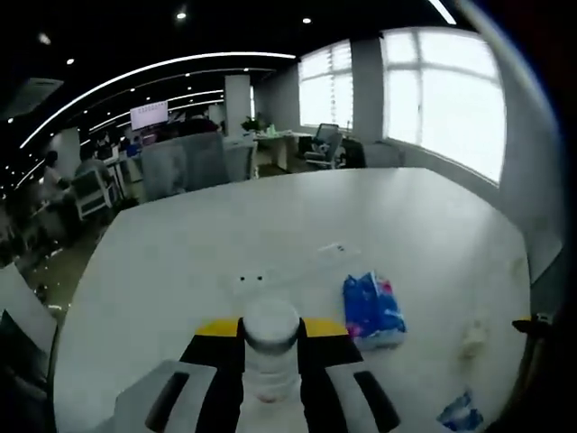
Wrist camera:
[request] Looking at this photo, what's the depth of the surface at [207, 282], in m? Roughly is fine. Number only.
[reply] 0.34
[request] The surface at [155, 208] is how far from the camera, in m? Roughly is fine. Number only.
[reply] 0.64
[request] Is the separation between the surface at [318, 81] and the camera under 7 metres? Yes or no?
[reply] yes
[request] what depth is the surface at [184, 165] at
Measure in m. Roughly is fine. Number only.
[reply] 0.83
